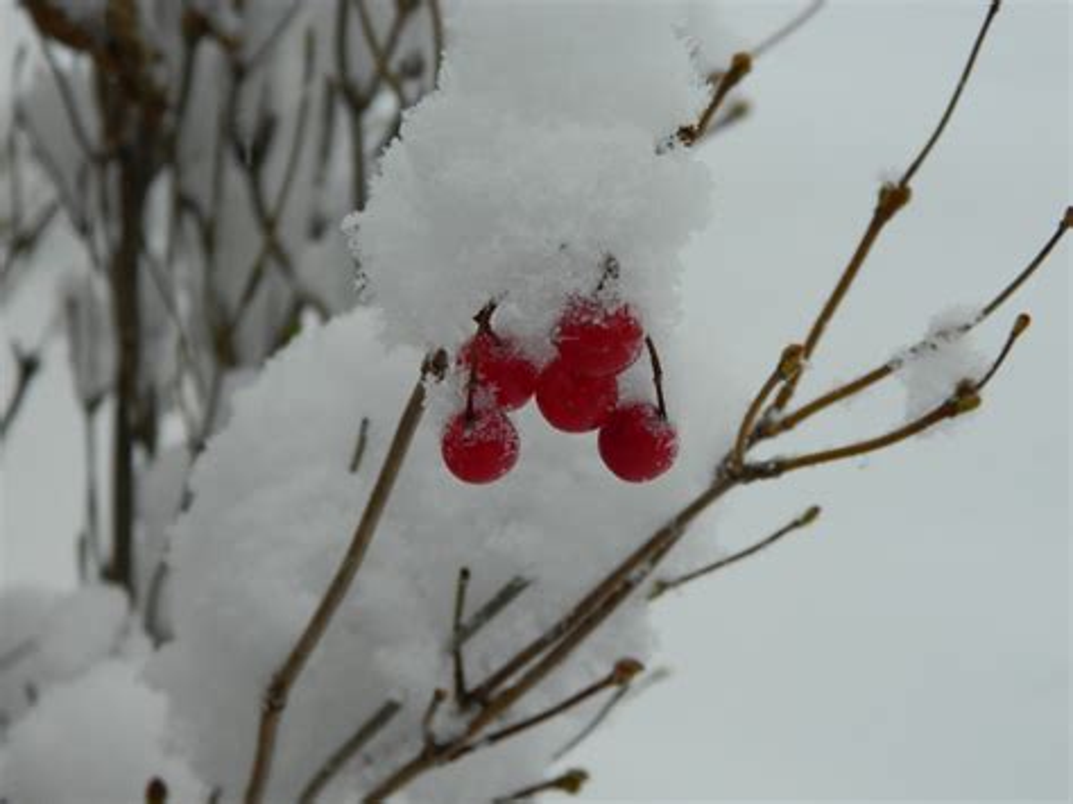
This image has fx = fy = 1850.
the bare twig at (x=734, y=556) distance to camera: 22.8 cm
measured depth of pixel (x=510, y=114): 18.8 cm
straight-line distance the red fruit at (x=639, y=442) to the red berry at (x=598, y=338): 2.3 cm
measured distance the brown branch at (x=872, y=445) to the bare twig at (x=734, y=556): 2.8 cm
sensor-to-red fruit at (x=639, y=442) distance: 20.2 cm
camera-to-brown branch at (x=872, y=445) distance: 20.7 cm
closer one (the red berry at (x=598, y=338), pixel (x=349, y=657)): The red berry at (x=598, y=338)
